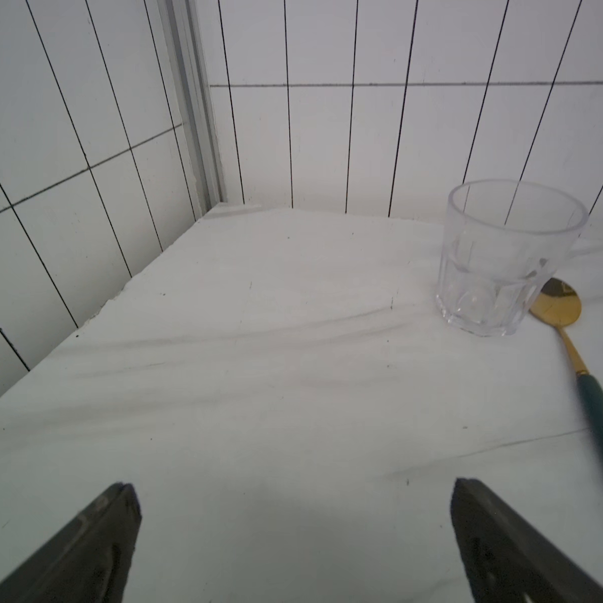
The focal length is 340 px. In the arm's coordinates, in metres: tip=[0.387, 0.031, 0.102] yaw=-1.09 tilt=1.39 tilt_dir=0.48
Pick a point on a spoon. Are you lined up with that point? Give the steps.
Spoon: pixel (601, 412)
Where the gripper would land if lowered vertically: (290, 599)
Gap right in the image ≈ 0.185 m
Gap up in the image ≈ 0.077 m
Image right, in the arm's axes = (cos(yaw), sin(yaw)) = (cos(-1.09), sin(-1.09)) = (0.462, -0.887)
Image up, in the arm's axes = (-sin(yaw), cos(yaw)) = (0.887, 0.462)
Move = gap right × image right + gap up × image up = 0.185 × (0.462, -0.887) + 0.077 × (0.887, 0.462) = (0.154, -0.129) m
New position = tip + move = (0.387, 0.031) + (0.154, -0.129) = (0.541, -0.098) m
Distance to move = √(0.154² + (-0.129)²) = 0.201 m
Lined up (within 0.02 m)? 0.201 ≥ 0.02, so no
